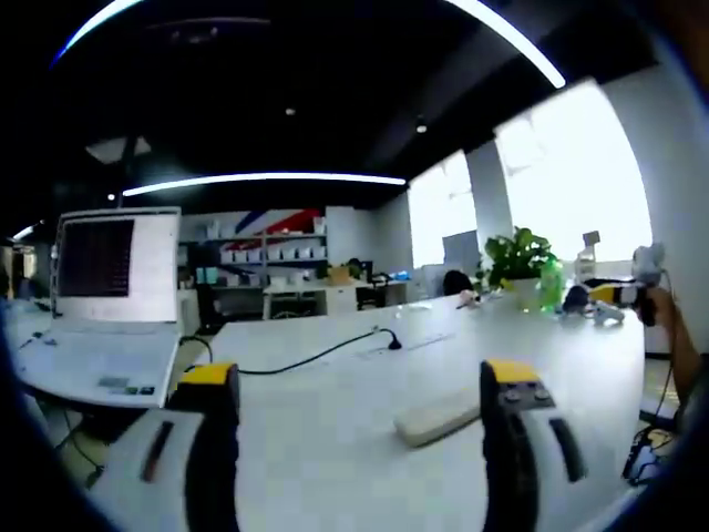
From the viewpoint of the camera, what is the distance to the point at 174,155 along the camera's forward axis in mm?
2479

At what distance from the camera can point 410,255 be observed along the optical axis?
15.354 feet

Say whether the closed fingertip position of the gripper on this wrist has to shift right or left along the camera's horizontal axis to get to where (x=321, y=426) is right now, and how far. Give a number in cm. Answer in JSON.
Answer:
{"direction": "left", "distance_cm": 5.2}

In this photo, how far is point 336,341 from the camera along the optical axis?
68.3 centimetres

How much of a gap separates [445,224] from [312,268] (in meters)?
3.013

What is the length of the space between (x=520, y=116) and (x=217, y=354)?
3304 millimetres

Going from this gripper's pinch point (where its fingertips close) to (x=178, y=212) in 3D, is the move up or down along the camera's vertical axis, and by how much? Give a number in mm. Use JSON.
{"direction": "up", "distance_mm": 153}

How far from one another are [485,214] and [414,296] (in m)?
1.547

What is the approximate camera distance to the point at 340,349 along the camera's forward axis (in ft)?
1.995

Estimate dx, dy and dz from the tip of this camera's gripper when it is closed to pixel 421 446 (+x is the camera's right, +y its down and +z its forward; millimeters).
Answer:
(77, 171, 85)

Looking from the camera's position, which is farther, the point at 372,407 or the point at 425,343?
the point at 425,343

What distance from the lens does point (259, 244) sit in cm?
488.0

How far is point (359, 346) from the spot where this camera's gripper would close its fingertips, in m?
0.538

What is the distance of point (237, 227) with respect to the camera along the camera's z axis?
4787mm

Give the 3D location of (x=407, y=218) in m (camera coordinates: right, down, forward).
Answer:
(0.979, -0.932, 4.695)

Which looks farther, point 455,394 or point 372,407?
point 372,407

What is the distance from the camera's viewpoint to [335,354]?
57.1 cm

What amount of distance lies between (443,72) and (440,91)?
0.315m

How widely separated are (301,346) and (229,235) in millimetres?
5001

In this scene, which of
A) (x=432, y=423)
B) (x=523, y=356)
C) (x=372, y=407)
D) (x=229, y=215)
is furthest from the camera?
(x=229, y=215)

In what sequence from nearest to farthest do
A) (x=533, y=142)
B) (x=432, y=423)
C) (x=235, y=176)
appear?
(x=432, y=423), (x=533, y=142), (x=235, y=176)

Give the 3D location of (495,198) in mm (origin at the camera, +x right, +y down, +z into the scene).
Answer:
(1769, -843, 2563)

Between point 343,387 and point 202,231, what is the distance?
18.029ft

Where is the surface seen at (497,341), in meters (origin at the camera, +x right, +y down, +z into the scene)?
(0.371, 0.210, 0.518)

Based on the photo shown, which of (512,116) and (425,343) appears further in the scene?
(512,116)

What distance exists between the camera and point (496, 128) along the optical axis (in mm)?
2189

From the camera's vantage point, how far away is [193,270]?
10.590ft
